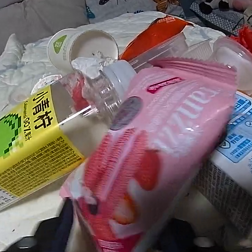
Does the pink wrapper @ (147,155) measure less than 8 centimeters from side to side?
Yep

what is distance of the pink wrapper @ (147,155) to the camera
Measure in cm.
8.5 centimeters

